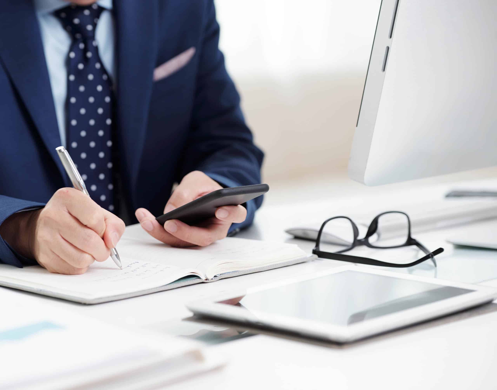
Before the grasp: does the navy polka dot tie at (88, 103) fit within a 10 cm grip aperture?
Yes
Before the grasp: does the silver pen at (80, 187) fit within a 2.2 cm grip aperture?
Yes
